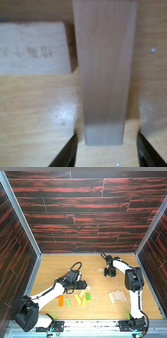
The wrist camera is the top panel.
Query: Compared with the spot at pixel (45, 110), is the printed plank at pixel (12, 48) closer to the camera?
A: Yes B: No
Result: A
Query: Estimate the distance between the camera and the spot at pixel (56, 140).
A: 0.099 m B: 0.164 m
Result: A
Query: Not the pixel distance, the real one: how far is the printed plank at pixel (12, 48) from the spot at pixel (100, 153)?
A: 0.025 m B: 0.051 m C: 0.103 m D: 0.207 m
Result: C
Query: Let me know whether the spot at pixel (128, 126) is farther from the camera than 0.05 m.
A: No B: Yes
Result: B
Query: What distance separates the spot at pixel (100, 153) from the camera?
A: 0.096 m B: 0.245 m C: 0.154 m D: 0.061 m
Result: A
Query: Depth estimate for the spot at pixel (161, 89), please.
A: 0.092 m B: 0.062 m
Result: B
